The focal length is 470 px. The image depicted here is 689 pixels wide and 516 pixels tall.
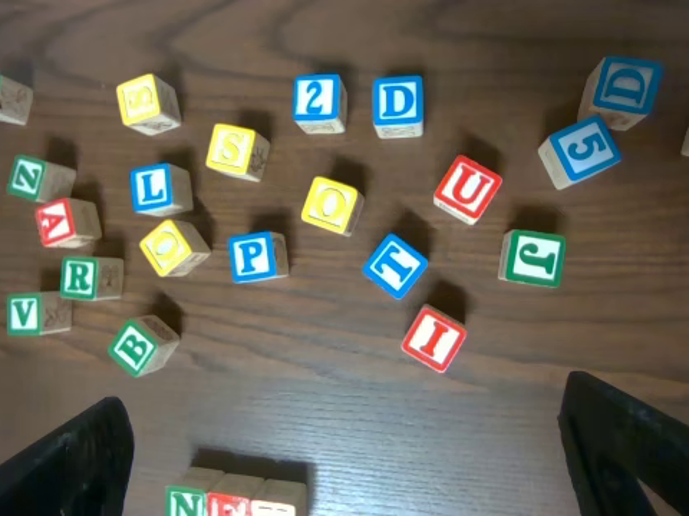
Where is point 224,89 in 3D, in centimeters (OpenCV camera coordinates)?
(-8.8, -12.4, 33.9)

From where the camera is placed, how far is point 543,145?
0.924ft

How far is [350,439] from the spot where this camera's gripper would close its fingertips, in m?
0.238

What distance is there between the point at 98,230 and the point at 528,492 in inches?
13.91

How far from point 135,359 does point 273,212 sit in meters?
0.138

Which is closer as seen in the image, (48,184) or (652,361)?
(652,361)

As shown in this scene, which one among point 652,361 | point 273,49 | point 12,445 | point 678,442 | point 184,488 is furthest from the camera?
point 12,445

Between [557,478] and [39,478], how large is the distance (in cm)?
30.3

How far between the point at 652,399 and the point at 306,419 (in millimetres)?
216

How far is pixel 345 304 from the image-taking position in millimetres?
318

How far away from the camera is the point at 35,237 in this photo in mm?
366

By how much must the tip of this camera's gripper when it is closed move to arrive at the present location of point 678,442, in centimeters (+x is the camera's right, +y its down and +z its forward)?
(5.0, -0.8, -2.8)

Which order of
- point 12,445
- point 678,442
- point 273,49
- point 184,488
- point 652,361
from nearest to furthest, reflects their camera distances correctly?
point 678,442 < point 652,361 < point 184,488 < point 273,49 < point 12,445

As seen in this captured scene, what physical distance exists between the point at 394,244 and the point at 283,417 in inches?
5.76

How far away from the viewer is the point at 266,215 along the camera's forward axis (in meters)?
0.330

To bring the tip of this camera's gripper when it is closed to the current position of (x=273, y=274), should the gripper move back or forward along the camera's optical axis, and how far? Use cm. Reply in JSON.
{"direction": "forward", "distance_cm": 20.2}

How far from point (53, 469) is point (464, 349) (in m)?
0.263

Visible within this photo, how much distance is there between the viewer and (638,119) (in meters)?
0.268

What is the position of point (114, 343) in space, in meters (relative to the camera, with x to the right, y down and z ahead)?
(-0.159, 0.059, 0.317)

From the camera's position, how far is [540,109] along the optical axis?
29.8 centimetres

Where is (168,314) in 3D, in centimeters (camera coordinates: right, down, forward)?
(-13.1, 4.2, 34.2)

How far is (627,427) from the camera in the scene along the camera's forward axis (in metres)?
0.077

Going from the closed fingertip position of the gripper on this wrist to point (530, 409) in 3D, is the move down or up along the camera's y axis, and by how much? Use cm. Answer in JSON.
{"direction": "down", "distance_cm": 6.1}

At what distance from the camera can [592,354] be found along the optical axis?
0.289m

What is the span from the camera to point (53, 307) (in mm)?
342

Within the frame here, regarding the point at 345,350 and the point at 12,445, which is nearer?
the point at 345,350

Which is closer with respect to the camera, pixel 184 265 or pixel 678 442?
pixel 678 442
